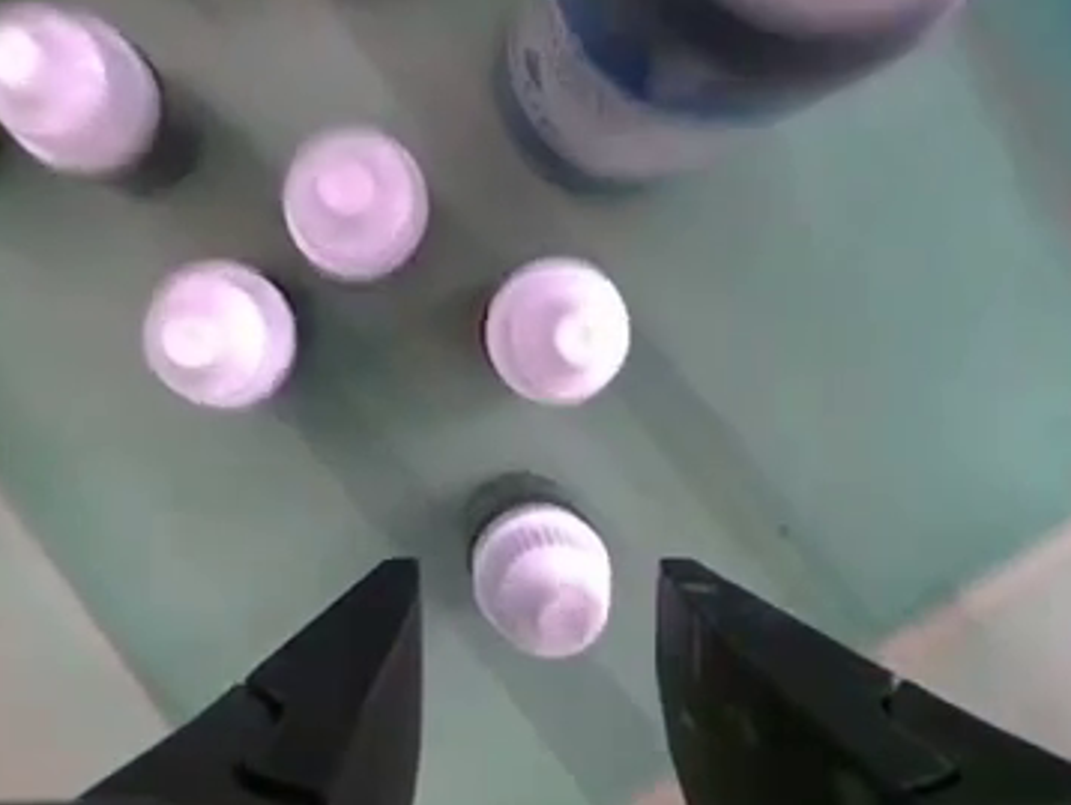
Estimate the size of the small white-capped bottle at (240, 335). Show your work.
Physical size ≈ 1.8 cm
Opposite edges: (145, 335), (294, 335)
Apparent size = 294 - 145 = 149 px
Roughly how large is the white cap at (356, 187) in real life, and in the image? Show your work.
Physical size ≈ 1.8 cm
Opposite edges: (356, 130), (356, 279)
Apparent size = 279 - 130 = 149 px
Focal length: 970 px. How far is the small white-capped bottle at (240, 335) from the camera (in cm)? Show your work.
Distance = focal length × physical size / apparent size = 970 × 1.8 / 149 = 11.7 cm
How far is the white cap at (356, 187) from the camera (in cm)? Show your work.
Distance = focal length × physical size / apparent size = 970 × 1.8 / 149 = 11.7 cm
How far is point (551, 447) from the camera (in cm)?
16.0
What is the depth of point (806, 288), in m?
0.158
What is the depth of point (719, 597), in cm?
9.3
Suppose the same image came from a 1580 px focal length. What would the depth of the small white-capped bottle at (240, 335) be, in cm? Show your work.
Distance = focal length × physical size / apparent size = 1580 × 1.8 / 149 = 19.1 cm
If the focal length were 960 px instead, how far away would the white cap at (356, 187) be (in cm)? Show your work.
Distance = focal length × physical size / apparent size = 960 × 1.8 / 149 = 11.6 cm
